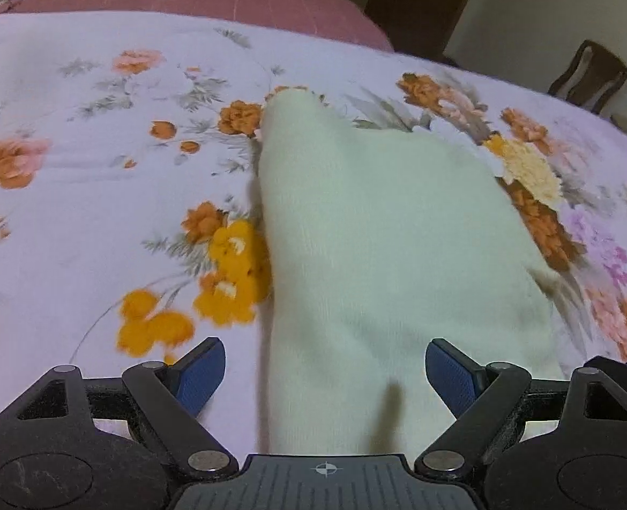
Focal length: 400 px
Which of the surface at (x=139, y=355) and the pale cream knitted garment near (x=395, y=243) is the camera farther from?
The pale cream knitted garment near (x=395, y=243)
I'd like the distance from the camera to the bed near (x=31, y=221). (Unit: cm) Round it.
20 centimeters
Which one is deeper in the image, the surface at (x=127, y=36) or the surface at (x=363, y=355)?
The surface at (x=127, y=36)
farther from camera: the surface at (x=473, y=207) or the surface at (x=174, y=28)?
The surface at (x=174, y=28)
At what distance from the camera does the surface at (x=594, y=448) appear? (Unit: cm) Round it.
5 centimeters
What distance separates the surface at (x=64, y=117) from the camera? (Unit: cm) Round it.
27 centimeters
